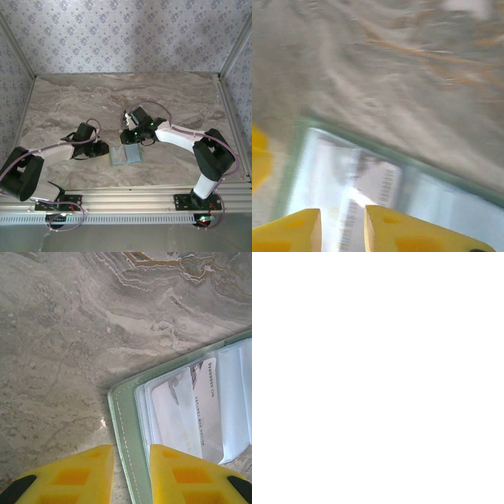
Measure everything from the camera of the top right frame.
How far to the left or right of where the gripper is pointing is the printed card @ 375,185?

right by 2.0 centimetres

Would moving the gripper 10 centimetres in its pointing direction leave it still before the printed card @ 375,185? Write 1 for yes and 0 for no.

0

